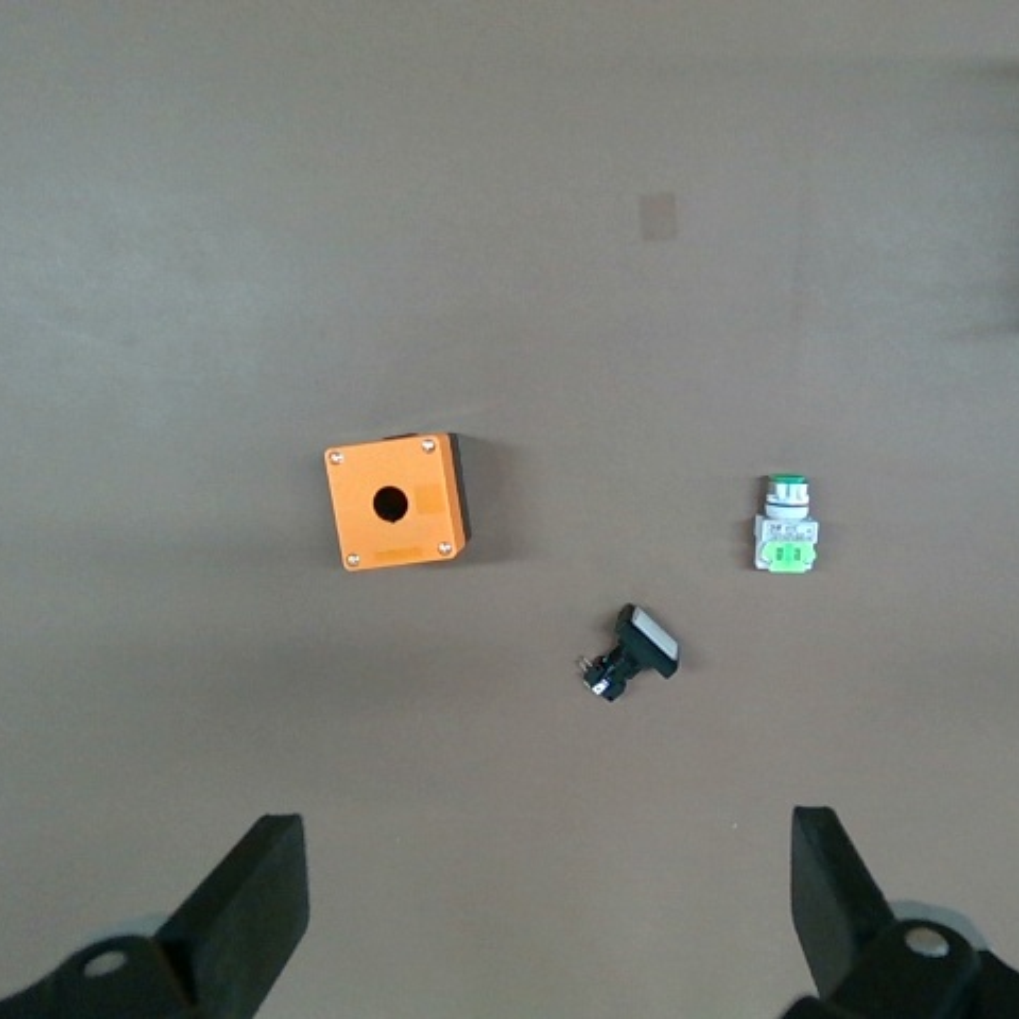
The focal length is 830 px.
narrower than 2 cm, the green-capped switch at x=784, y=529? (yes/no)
no
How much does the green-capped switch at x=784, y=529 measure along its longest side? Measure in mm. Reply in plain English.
In the real world, the longest dimension of the green-capped switch at x=784, y=529 is about 64 mm.
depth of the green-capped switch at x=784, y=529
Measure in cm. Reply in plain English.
The green-capped switch at x=784, y=529 lies at roughly 54.2 cm from the camera.
